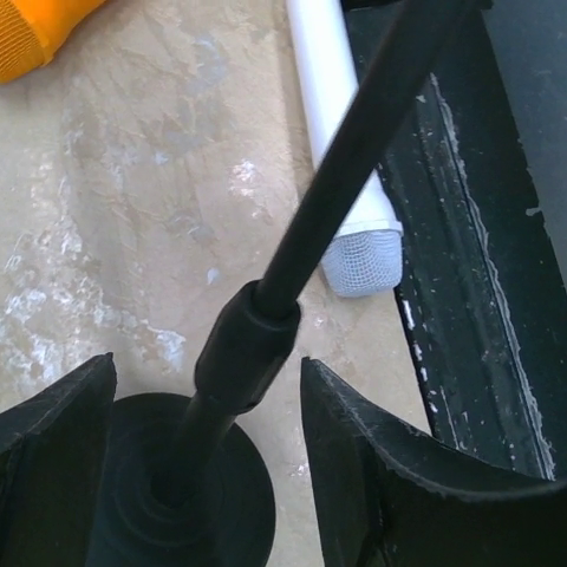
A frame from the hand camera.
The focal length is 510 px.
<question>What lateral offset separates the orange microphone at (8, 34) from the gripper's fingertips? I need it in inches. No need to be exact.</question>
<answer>Looks like 4 in left.</answer>
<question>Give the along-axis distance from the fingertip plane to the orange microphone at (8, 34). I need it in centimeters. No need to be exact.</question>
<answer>Looks like 19 cm.</answer>
